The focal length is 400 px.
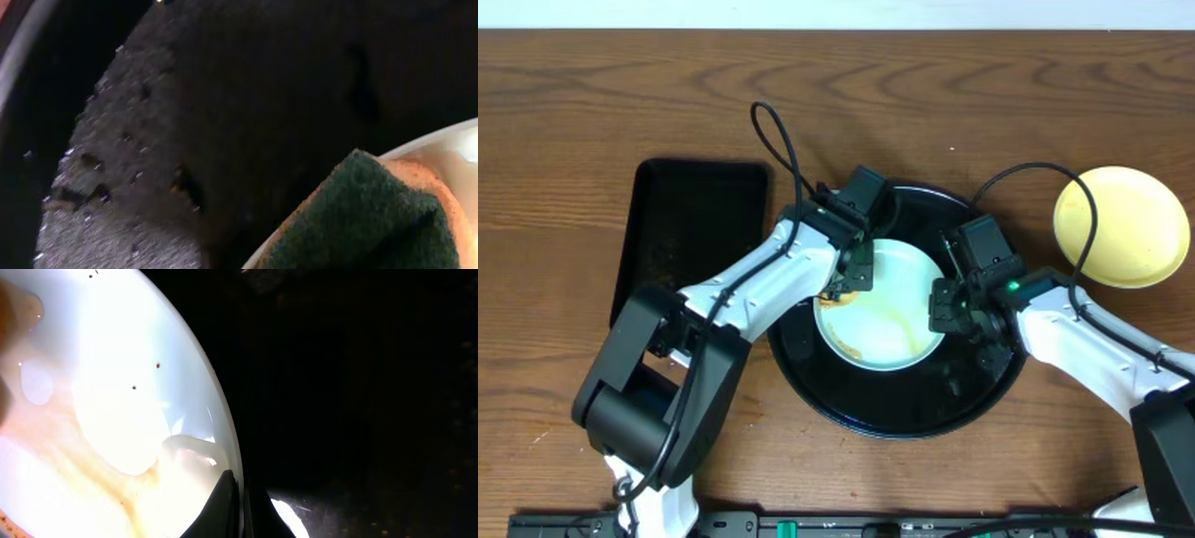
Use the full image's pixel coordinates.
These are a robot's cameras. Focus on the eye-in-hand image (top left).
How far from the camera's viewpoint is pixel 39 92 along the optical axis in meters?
0.093

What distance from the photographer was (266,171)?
0.100 m

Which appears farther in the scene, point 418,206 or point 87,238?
point 87,238

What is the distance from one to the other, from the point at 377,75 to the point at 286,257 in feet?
0.158

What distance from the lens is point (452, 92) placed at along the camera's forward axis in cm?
9.1

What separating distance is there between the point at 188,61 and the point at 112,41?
0.69 inches

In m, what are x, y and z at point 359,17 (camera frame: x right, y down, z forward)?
(0.028, -0.027, 0.093)

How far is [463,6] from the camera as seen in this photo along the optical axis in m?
0.089

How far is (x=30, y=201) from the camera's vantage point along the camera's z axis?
0.102 metres

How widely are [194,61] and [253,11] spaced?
0.018 m

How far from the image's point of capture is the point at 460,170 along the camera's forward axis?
93 millimetres

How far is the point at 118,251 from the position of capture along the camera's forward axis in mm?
107

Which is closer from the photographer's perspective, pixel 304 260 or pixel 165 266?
pixel 304 260

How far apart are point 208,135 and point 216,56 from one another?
19mm

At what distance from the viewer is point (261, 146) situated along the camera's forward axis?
0.099m

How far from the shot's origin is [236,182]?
0.332 ft

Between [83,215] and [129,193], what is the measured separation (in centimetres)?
1.4

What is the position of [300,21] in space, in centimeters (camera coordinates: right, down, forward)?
(1.5, -2.6, 9.4)

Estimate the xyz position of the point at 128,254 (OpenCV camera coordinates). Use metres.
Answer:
(-0.030, 0.033, 0.107)

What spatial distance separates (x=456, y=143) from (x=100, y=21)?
3.45 inches
